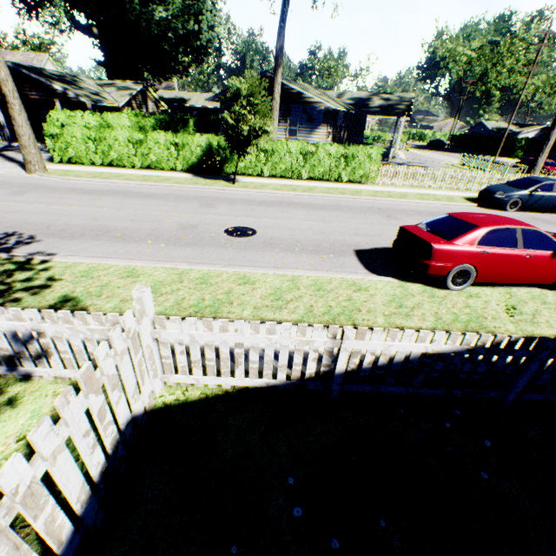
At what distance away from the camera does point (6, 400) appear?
3697 mm

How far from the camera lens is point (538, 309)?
6273 mm

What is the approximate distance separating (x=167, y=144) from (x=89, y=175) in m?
4.69

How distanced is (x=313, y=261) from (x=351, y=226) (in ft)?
12.4

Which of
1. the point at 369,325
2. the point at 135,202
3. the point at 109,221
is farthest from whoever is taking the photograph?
the point at 135,202

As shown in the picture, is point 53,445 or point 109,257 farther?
point 109,257

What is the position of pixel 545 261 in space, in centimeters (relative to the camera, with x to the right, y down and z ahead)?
(630, -40, 655)

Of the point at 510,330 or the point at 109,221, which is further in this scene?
the point at 109,221

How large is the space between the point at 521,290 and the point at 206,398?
790cm

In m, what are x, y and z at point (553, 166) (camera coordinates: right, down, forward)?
(25.01, -10.12, 25.20)

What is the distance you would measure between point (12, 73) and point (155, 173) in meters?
16.6

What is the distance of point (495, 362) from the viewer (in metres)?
3.71

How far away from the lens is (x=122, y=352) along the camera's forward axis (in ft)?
9.20

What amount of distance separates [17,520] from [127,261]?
17.5 ft

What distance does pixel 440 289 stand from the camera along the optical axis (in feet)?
22.2

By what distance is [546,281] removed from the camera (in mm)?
6883

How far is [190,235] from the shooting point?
9.00 meters

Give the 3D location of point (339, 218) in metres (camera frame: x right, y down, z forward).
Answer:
(2.56, -2.49, 11.62)

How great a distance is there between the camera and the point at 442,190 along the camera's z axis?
17828 mm

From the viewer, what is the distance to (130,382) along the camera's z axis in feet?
9.91

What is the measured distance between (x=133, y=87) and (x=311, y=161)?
78.6 ft

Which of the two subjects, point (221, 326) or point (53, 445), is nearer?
point (53, 445)

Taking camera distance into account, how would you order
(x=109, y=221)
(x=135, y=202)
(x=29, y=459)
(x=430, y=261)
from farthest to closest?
1. (x=135, y=202)
2. (x=109, y=221)
3. (x=430, y=261)
4. (x=29, y=459)
